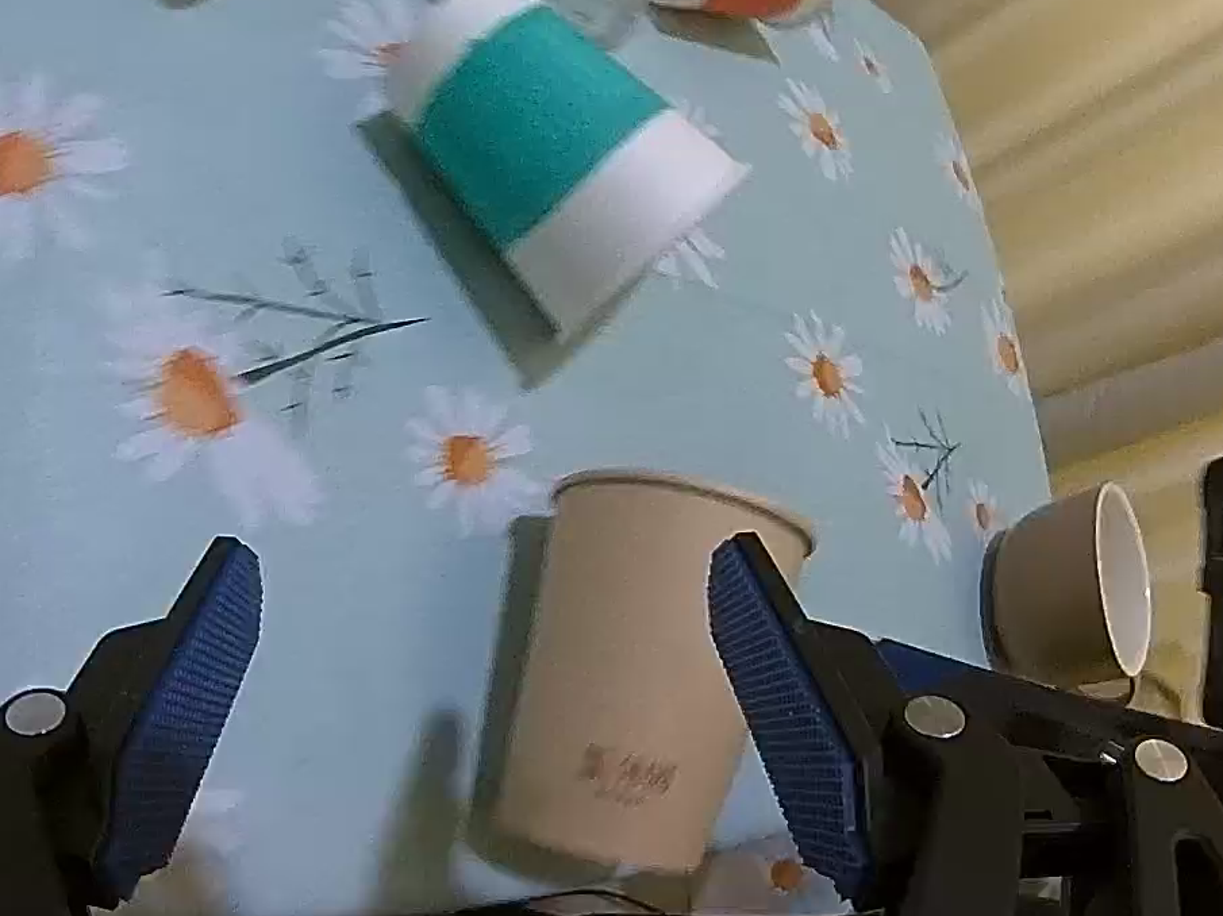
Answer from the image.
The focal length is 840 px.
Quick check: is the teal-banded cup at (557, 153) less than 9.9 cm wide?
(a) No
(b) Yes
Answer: b
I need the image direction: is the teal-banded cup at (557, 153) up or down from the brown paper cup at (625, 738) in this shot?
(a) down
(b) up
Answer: b
